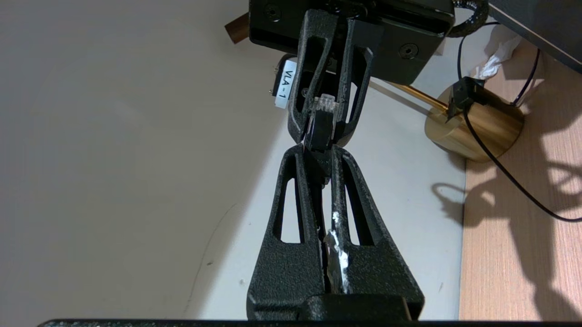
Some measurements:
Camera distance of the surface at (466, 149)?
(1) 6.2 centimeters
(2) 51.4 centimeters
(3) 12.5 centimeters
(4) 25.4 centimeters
2
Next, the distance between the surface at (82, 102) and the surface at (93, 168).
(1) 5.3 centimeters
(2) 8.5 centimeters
2
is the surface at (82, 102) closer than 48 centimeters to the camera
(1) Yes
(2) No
1
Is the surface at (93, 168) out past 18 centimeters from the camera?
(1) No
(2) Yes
2
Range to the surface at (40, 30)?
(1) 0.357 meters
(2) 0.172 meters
1
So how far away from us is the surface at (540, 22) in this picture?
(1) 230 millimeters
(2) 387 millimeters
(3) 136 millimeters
2
